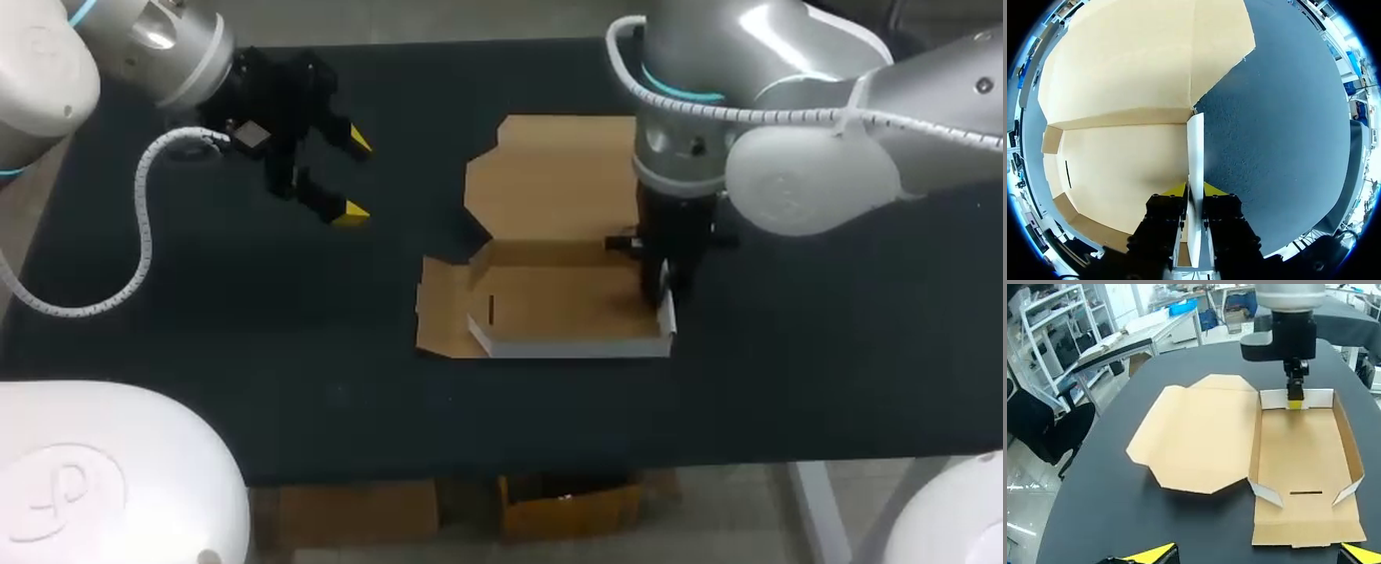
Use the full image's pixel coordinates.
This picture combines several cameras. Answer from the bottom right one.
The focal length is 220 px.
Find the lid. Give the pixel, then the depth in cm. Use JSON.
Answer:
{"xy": [1194, 428], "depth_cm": 34.2}

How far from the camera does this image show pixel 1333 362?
0.520m

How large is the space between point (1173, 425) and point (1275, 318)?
0.222 m

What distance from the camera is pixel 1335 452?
0.292 metres

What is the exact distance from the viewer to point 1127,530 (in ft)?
1.000

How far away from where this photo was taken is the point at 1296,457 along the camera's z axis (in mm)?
309

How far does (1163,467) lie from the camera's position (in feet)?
0.962

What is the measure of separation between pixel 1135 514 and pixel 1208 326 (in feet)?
13.373

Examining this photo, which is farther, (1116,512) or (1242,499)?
(1116,512)

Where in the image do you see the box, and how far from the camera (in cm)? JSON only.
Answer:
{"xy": [1306, 465], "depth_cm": 29.1}

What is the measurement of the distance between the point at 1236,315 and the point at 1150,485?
3838 mm

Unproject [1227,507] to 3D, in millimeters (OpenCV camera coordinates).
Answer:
(43, 114, 282)

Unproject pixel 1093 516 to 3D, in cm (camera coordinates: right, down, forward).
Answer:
(-19.4, 15.1, 35.1)

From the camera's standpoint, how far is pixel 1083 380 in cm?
161.0

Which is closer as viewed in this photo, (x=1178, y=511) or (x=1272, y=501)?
(x=1272, y=501)

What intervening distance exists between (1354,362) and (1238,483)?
133.8cm

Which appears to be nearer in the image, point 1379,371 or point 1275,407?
point 1275,407

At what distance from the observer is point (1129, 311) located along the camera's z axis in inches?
144.53

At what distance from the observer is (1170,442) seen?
32.7 centimetres
